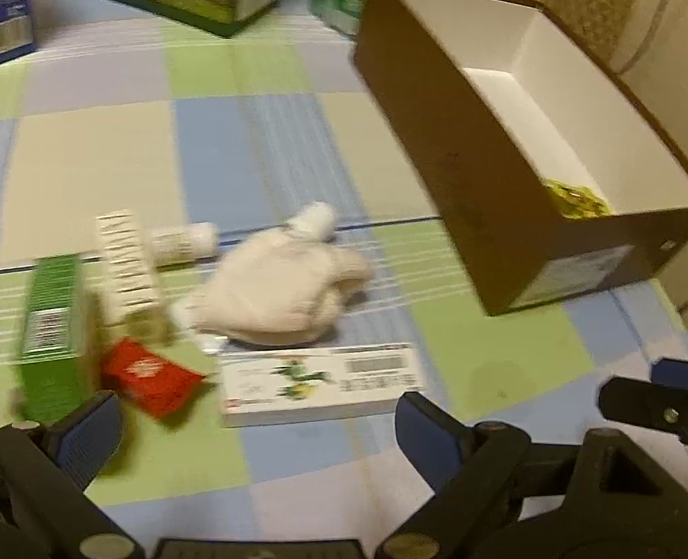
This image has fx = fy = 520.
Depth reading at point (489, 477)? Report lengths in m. 0.083 metres
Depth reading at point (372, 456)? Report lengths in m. 0.313 metres
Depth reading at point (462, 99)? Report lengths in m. 0.388 metres
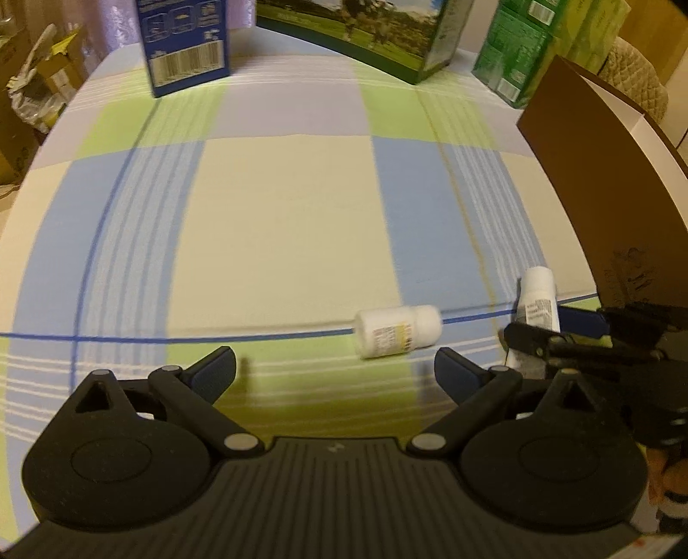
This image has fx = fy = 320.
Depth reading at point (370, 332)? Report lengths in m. 0.169 metres
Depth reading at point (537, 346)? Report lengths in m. 0.166 metres
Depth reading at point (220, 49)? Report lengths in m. 0.263 metres
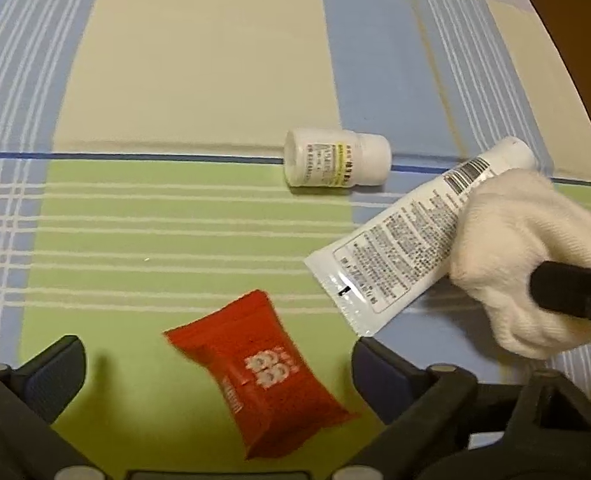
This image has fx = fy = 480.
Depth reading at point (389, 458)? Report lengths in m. 0.069 metres
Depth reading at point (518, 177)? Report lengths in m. 0.188 metres
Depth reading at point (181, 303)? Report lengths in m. 0.193 metres
